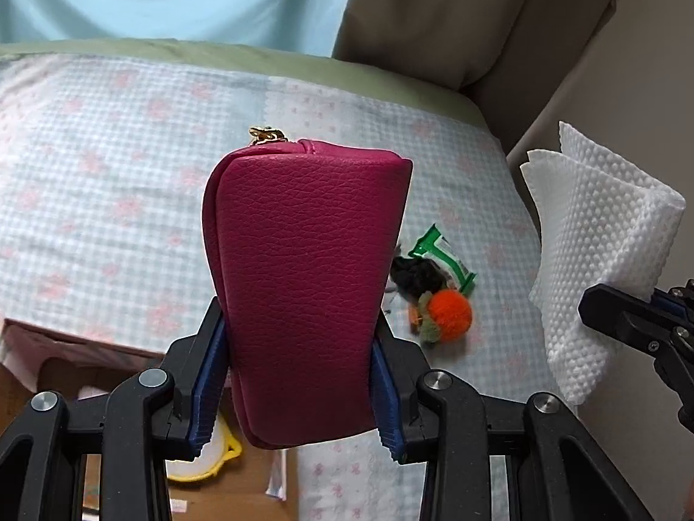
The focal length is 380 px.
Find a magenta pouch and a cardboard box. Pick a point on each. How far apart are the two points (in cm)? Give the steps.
Magenta pouch: pixel (306, 292), depth ≈ 9.8 cm
Cardboard box: pixel (230, 506), depth ≈ 28.7 cm
Difference across the image ≈ 28.0 cm
Depth difference = 28.7 - 9.8 = 18.9 cm
Straight-line distance = √(difference across the image² + depth difference²) = √(28.0² + 18.9²) = 33.8 cm
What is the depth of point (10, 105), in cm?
56.2
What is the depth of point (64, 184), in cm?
50.4
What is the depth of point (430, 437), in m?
0.063
